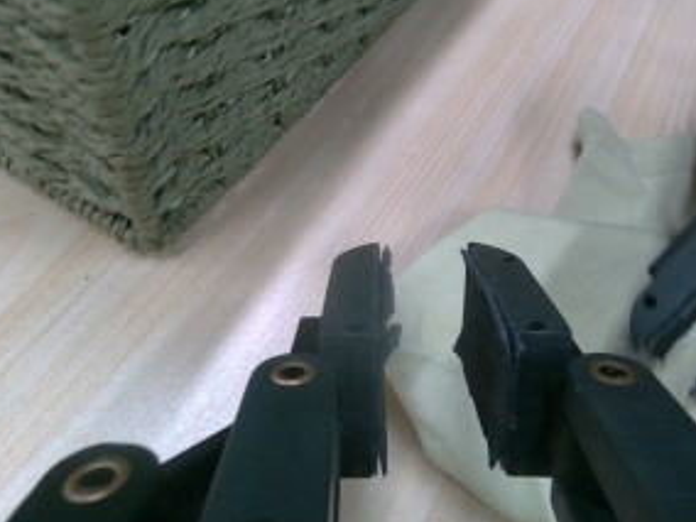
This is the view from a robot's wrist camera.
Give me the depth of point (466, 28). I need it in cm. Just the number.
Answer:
22.6
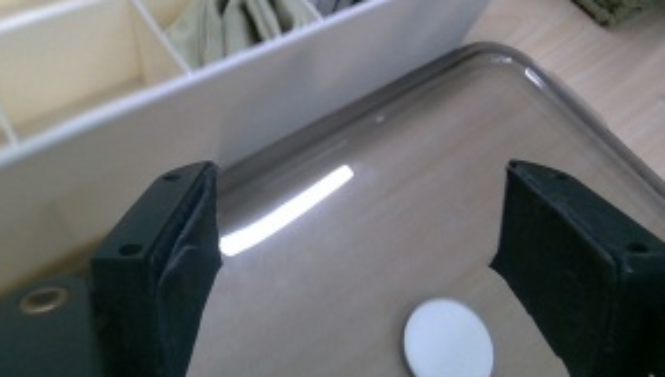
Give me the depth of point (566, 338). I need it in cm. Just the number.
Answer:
8.3
